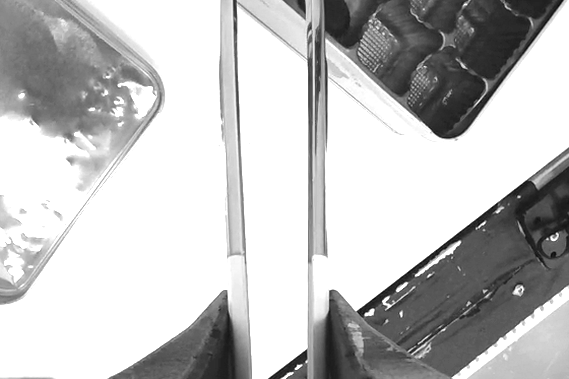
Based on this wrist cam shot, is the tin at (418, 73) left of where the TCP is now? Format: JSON {"estimate": false}
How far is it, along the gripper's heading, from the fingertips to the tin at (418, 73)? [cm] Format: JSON {"estimate_cm": 18.9}
